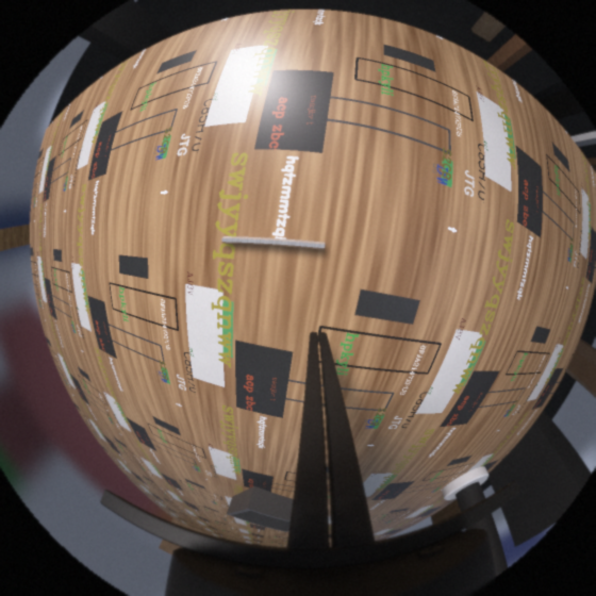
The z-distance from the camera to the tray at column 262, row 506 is 8 in.
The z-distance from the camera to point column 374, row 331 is 5 in.
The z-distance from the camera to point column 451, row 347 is 5 in.
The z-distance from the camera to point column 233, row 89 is 4 in.
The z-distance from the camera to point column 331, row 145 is 4 in.
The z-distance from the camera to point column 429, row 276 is 5 in.
